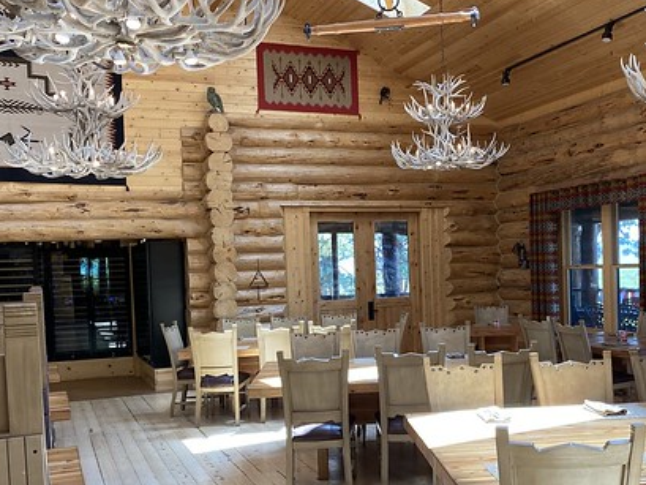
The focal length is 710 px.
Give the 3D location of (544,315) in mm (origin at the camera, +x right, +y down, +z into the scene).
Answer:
(3221, 1054, 10037)

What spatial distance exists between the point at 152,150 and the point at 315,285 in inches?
152

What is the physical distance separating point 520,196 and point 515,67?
7.65ft

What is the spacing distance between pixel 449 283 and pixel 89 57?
860 cm

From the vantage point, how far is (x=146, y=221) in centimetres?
979

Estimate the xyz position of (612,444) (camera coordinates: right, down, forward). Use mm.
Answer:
(965, 673, 2255)

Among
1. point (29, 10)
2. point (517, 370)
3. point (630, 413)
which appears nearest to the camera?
point (29, 10)

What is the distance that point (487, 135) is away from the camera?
11.2 meters

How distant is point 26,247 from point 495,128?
7.39 metres

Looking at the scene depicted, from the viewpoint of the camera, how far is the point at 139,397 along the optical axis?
9.28 m

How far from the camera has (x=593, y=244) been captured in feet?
31.0

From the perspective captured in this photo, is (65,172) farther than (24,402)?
Yes

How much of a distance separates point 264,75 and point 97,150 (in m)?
4.10

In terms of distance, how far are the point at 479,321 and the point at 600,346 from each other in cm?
300

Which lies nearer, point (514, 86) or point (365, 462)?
point (365, 462)

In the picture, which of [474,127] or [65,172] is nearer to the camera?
[65,172]

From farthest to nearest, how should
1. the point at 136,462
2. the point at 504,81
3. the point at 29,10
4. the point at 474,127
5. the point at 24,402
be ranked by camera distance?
the point at 474,127 > the point at 504,81 > the point at 136,462 > the point at 29,10 > the point at 24,402

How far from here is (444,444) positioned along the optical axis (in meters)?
3.12

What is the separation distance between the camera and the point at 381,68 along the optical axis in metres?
11.0

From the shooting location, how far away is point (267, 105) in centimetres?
1041

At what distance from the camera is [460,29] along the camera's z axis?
8.79 metres

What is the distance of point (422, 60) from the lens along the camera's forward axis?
402 inches

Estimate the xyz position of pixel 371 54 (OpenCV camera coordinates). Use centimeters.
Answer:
(75, -281, 1083)
